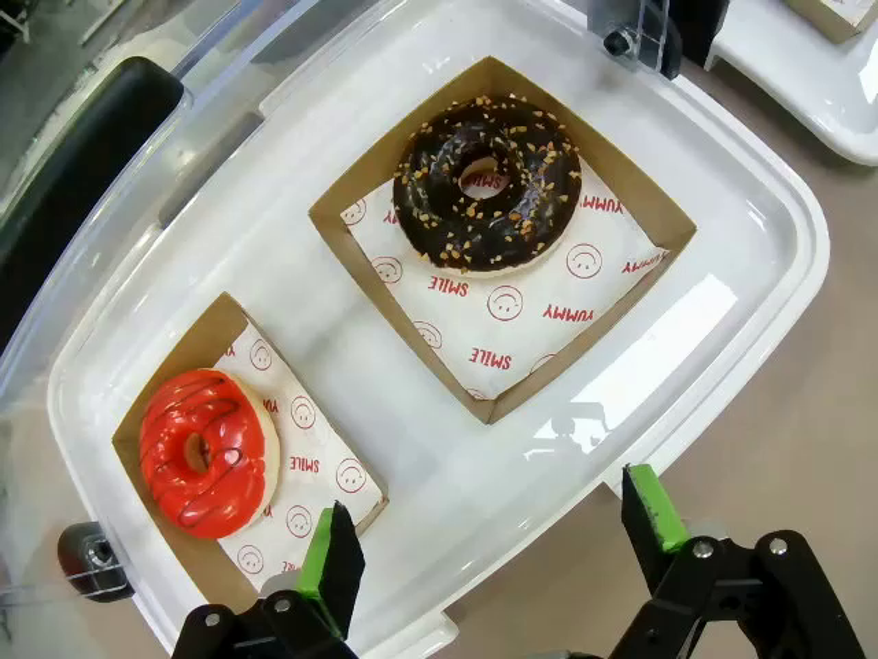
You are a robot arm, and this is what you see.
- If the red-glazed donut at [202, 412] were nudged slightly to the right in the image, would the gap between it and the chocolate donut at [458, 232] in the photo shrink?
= yes
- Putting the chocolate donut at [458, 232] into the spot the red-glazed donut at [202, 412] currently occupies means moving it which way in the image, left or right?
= left
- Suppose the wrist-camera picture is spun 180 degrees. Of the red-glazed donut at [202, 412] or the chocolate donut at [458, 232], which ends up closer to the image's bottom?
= the chocolate donut
